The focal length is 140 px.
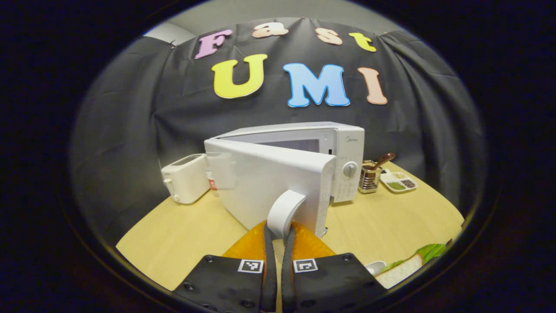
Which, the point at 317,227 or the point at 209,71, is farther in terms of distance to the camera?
the point at 209,71

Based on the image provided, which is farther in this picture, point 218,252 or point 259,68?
point 259,68

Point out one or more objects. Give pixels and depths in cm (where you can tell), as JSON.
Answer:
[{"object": "white plate", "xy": [376, 266]}, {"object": "white microwave", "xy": [345, 145], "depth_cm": 32.8}, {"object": "wooden table", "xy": [182, 243], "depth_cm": 25.8}, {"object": "wire utensil holder", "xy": [369, 179]}, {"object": "white toaster", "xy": [184, 178], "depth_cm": 44.7}]

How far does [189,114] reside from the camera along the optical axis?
2.220 feet

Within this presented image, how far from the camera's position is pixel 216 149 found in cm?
26.3

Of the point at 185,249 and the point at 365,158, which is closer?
the point at 185,249

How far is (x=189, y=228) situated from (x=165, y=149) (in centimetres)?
70.9

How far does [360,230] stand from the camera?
0.28m

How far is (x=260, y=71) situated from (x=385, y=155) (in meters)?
0.75

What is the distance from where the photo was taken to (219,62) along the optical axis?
606mm

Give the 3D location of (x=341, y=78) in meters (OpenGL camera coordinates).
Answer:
(0.378, 0.548, -0.633)

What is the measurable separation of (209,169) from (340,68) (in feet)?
3.15

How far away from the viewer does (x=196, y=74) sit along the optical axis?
618mm

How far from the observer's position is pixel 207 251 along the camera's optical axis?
249mm

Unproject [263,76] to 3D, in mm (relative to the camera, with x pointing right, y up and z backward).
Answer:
(-79, 516, -636)

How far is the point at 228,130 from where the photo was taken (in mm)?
721

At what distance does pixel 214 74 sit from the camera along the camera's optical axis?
622mm

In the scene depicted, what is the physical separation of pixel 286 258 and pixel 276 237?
40 millimetres
